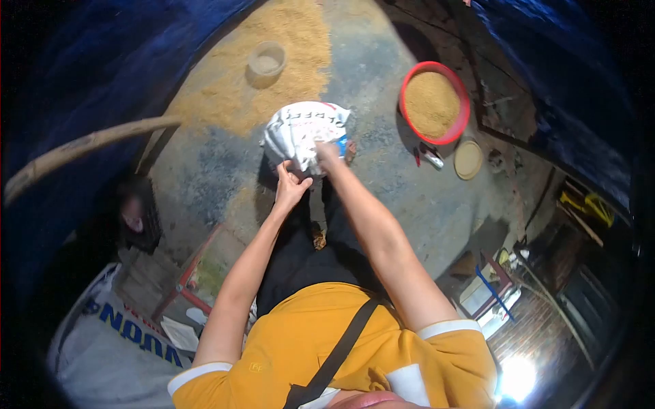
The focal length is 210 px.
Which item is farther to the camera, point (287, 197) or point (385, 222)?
point (287, 197)

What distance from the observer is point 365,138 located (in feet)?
3.56

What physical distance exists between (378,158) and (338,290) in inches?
36.50

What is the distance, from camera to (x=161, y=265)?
4.045 feet

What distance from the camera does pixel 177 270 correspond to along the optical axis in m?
1.28

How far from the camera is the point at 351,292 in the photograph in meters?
0.34

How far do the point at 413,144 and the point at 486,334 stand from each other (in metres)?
2.50

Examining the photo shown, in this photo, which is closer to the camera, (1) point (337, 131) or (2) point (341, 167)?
(2) point (341, 167)

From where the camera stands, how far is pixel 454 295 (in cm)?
179.9

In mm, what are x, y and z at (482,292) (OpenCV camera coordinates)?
(1666, 938, 1606)

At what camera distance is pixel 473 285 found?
174.5 cm

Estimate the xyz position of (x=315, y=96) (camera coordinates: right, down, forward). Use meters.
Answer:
(-0.050, -0.537, 0.953)

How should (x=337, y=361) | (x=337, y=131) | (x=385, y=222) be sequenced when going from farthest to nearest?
(x=337, y=131)
(x=385, y=222)
(x=337, y=361)

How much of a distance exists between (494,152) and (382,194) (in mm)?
1017

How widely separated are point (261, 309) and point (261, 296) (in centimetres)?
3.4

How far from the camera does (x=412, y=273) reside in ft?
0.85

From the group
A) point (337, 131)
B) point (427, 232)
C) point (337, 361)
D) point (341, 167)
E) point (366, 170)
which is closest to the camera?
point (337, 361)

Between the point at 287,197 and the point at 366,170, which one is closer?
the point at 287,197

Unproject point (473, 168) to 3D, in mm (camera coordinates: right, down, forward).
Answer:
(1055, -253, 1207)

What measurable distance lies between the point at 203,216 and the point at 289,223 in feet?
2.76

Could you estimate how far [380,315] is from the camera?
0.26m

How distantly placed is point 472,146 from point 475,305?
1.66 m

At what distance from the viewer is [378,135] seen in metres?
1.10
